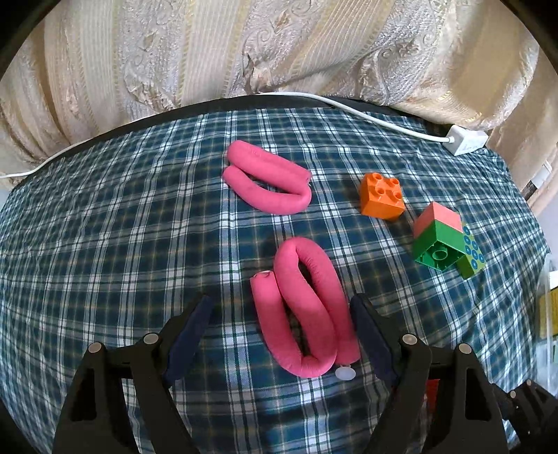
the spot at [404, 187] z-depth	0.180 m
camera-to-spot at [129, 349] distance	0.059 m
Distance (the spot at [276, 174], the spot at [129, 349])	0.139 m
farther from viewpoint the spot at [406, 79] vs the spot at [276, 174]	The spot at [406, 79]
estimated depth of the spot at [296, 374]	0.094 m
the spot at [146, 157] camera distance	0.188 m
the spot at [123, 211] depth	0.151 m
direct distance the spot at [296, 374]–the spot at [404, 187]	0.185 m
